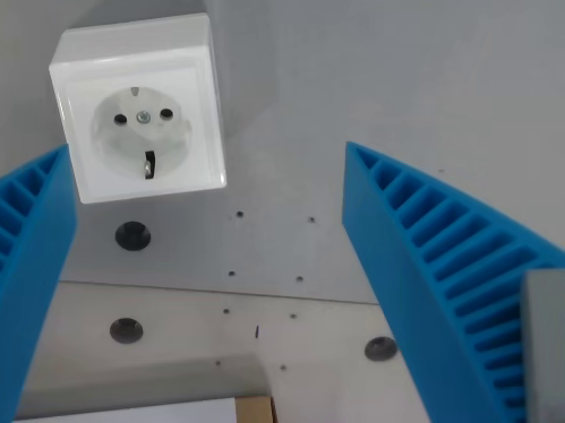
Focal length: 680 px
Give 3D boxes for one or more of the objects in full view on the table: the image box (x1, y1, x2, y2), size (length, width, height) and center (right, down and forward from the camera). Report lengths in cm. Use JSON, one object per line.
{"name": "white power socket", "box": [50, 14, 226, 204], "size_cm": [6.0, 6.0, 5.0], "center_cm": [-5.7, -4.6, 27.9]}

